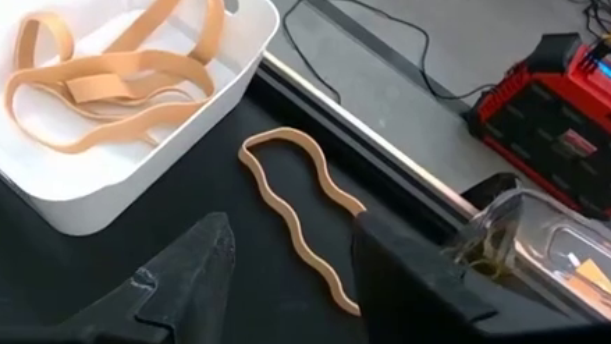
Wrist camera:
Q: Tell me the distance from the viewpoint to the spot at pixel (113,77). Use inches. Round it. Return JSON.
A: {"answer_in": 12}
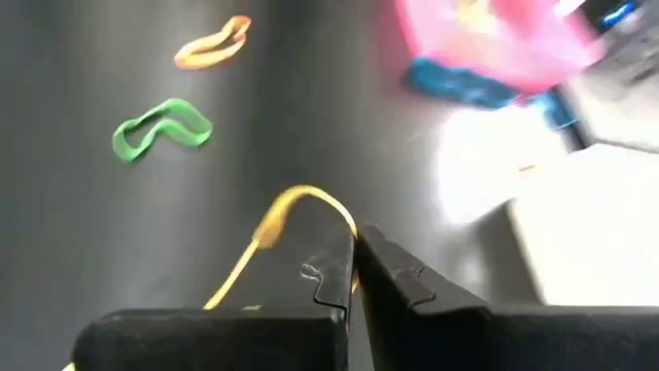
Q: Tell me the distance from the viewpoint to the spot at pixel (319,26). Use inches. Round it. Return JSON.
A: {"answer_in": 14}
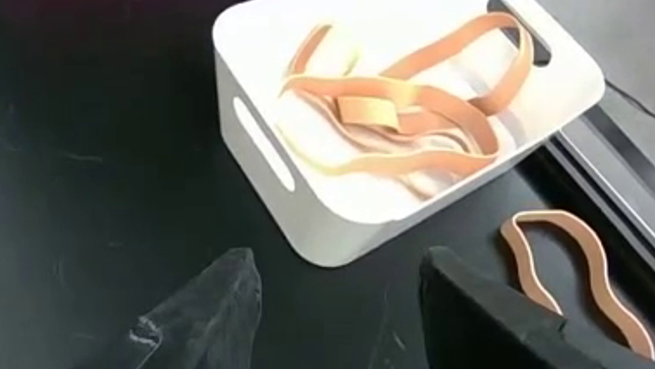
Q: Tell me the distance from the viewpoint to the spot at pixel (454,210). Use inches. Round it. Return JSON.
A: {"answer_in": 14}
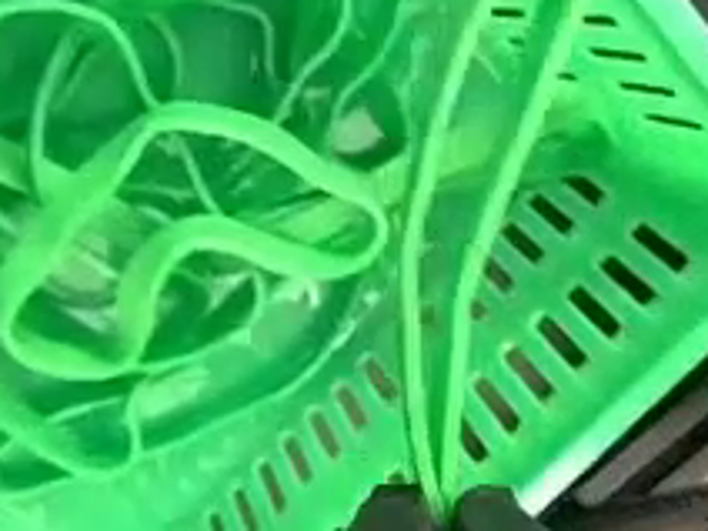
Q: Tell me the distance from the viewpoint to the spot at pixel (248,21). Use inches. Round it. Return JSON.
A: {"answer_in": 7}
